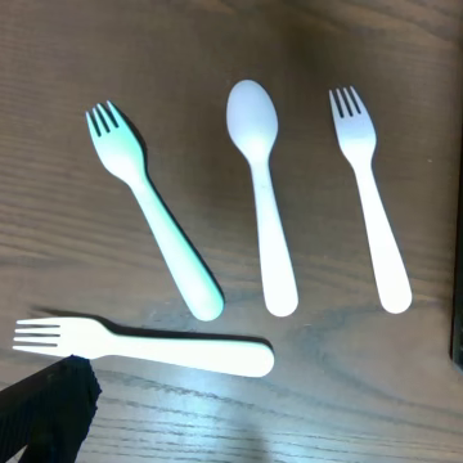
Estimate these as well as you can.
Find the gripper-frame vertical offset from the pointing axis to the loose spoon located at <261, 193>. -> 0.028 meters down
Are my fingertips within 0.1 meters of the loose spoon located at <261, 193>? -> nope
